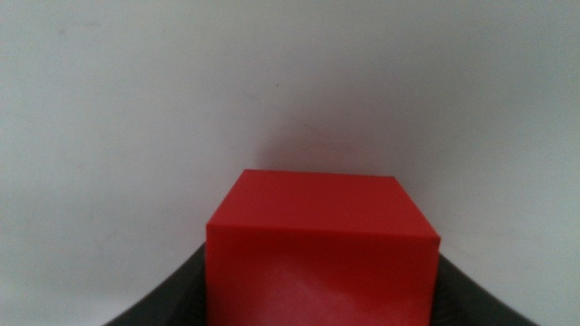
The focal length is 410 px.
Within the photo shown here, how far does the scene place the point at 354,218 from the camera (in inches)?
3.87

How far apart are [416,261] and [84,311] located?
0.14 meters

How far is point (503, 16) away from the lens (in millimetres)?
133

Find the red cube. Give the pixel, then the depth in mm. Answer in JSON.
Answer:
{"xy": [319, 246], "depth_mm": 90}

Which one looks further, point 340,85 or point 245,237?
point 340,85

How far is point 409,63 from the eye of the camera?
13.8cm

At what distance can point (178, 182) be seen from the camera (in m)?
0.15

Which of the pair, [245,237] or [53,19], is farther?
[53,19]

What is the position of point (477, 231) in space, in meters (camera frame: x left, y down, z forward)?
(-0.069, 0.025, 0.152)

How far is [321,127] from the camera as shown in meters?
0.14

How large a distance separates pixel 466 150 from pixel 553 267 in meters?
0.06

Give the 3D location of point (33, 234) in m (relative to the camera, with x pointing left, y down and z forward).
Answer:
(0.099, 0.028, 0.159)

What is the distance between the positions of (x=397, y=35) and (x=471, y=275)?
9.3 centimetres

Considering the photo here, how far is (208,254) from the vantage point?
9.2cm

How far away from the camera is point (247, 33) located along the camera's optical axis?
5.39 inches

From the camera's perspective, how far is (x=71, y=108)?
146mm

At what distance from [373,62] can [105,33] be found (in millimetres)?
91

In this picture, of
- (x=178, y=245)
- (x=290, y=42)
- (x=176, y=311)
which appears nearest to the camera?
(x=176, y=311)
